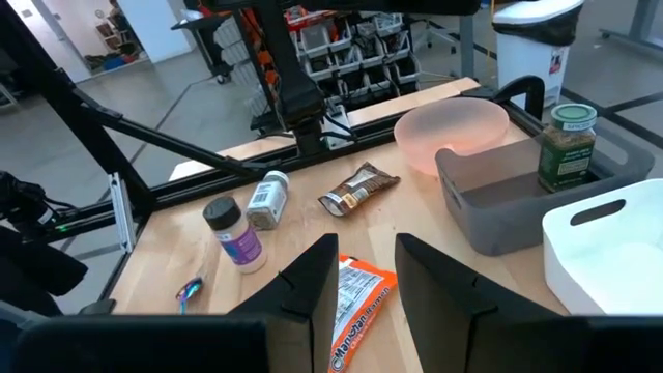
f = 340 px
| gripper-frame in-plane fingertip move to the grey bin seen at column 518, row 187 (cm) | 24.7 right / 10.5 down |
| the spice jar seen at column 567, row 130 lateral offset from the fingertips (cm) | 26.0 right |
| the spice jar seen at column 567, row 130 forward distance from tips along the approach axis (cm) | 28.9 |
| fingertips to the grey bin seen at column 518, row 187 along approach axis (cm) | 34.1 |
